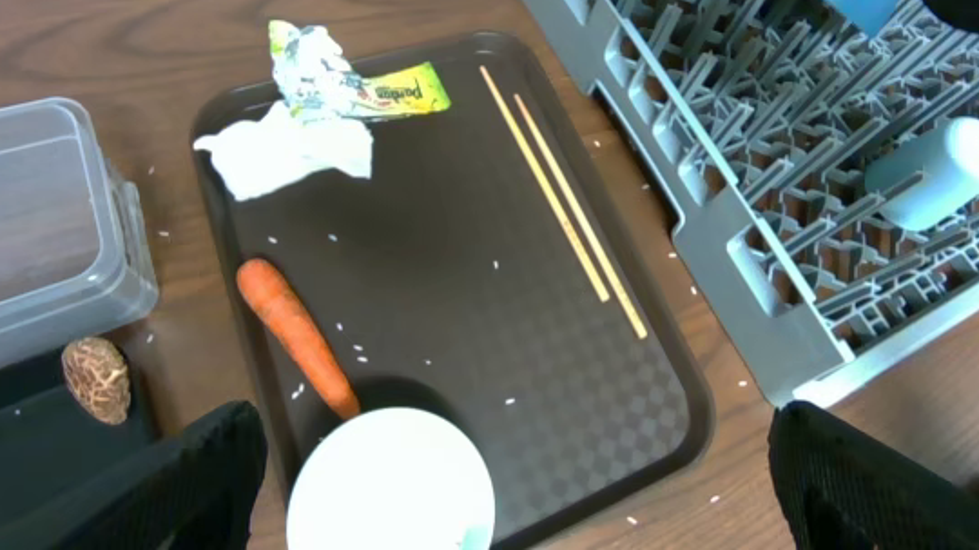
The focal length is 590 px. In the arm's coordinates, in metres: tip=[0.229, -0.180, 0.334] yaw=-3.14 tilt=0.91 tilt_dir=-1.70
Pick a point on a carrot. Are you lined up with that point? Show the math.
Carrot: pixel (265, 289)
Going straight down, the gripper lands at: (432, 486)
Error right in the picture ≈ -0.125 m
Error up in the picture ≈ 0.122 m
Picture right, in the arm's axes = (cos(yaw), sin(yaw)) = (cos(-3.14), sin(-3.14)) = (-1.000, -0.002)
Picture up, in the arm's axes = (-sin(yaw), cos(yaw)) = (0.002, -1.000)
Move = error right × picture right + error up × picture up = -0.125 × (-1.000, -0.002) + 0.122 × (0.002, -1.000) = (0.125, -0.122) m
Goal = tip + move = (0.229, -0.180) + (0.125, -0.122) = (0.354, -0.302) m
Length of the move = √(0.125² + (-0.122)²) = 0.175 m
Lined up (within 0.02 m)? 0.175 ≥ 0.02, so no
